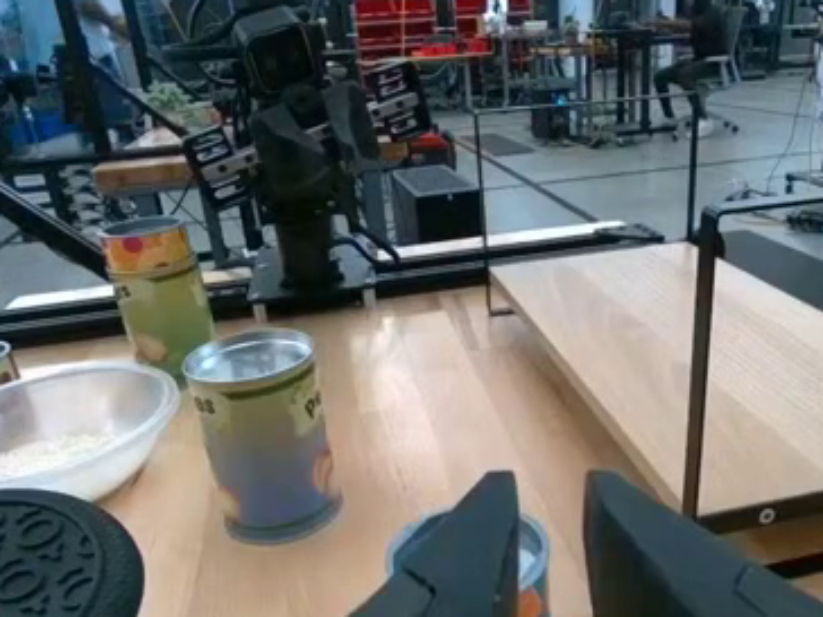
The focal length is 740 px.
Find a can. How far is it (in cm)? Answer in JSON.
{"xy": [249, 371], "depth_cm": 36.3}
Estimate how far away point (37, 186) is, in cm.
234.4
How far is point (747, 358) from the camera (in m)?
0.46
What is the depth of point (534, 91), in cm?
430.0
